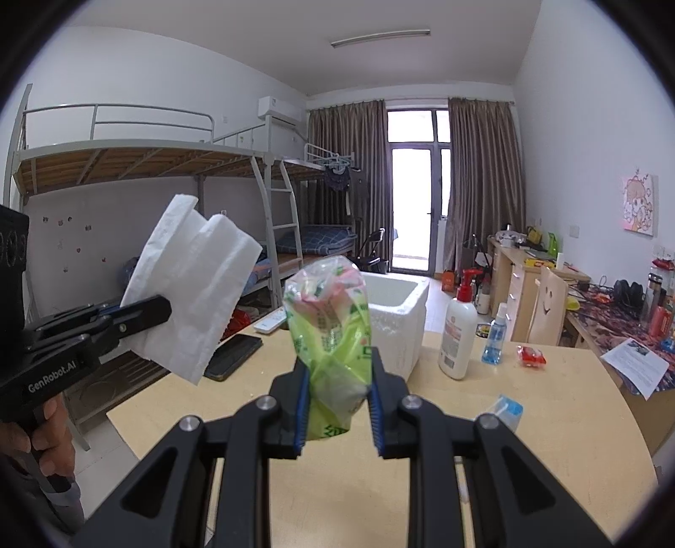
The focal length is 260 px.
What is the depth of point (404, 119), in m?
3.26
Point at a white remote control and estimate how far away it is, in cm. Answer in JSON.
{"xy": [275, 318], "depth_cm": 64.9}
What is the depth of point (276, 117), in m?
2.96
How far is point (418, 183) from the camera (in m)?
3.49
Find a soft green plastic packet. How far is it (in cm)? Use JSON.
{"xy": [324, 297], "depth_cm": 11.6}
